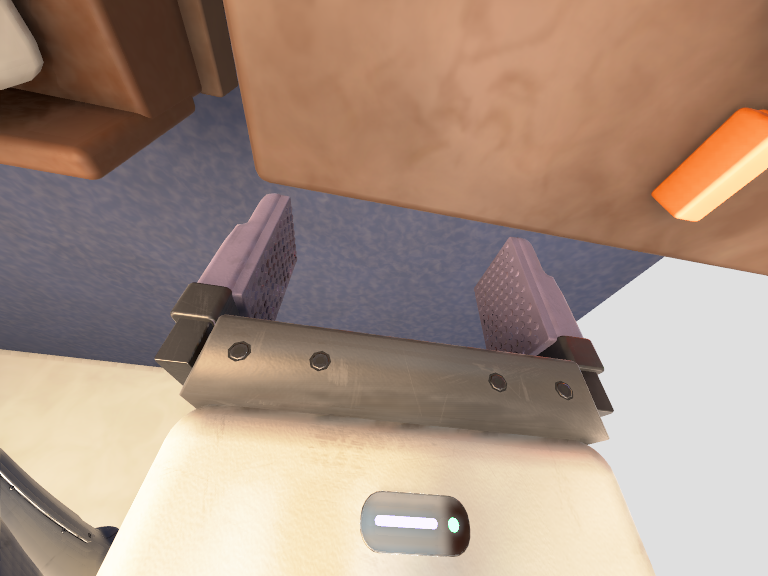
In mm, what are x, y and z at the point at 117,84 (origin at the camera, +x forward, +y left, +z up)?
(527, 518, 396)

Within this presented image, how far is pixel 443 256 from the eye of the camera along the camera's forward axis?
140.0 cm

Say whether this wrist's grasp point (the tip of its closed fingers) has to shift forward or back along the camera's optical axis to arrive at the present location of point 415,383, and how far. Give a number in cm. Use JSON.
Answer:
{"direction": "back", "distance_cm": 6.7}

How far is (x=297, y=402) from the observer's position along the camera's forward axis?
56 mm

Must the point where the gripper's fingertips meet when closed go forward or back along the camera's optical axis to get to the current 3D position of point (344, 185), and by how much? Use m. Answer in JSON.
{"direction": "forward", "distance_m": 0.070}

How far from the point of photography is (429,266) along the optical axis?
146.1 centimetres

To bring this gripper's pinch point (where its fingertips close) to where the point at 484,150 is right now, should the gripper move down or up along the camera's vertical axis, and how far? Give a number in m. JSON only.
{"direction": "up", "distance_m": 0.071}

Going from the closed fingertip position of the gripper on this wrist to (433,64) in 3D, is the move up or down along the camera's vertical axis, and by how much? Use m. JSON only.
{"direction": "up", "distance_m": 0.100}

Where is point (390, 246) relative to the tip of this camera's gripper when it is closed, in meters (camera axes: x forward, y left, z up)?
(1.236, -0.027, 0.190)

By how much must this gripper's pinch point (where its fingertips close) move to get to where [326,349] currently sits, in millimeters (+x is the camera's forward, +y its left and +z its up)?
(-66, 19, -33)

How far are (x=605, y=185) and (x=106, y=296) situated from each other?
2.62 m

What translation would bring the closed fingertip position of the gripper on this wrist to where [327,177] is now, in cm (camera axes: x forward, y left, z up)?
(6.6, 4.6, 6.1)

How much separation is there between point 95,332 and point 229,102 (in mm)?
2510

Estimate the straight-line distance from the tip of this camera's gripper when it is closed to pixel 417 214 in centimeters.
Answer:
113.5

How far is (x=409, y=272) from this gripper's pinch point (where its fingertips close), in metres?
1.38

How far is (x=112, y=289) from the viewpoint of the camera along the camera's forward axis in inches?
69.72

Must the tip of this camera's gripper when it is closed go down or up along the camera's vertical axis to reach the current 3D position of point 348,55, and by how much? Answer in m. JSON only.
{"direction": "up", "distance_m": 0.104}

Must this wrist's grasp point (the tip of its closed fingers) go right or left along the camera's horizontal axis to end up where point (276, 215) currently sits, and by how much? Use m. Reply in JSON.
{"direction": "left", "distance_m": 0.046}

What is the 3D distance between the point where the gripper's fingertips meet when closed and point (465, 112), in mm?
100

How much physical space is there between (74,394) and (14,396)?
444 mm
